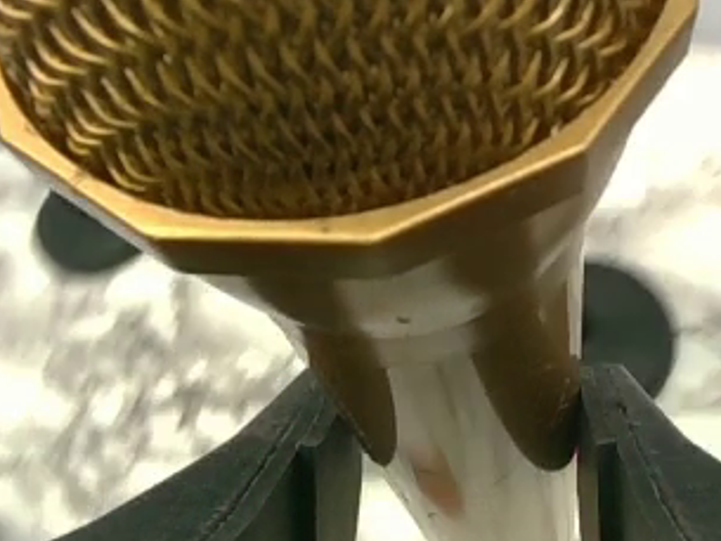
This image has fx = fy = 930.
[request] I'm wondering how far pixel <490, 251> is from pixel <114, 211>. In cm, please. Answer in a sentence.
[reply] The Euclidean distance from pixel <114, 211> to pixel <490, 251> measures 2.9 cm.
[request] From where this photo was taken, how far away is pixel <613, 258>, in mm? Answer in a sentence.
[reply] Pixel <613, 258> sits 570 mm from the camera.
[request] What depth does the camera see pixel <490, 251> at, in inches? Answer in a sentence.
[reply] Relative to the camera, pixel <490, 251> sits at a depth of 3.0 in.
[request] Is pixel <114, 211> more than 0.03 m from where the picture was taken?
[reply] Yes.
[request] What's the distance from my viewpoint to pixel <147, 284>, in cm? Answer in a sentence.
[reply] The estimated depth of pixel <147, 284> from the camera is 70.9 cm.
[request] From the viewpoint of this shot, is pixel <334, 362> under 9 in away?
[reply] Yes.
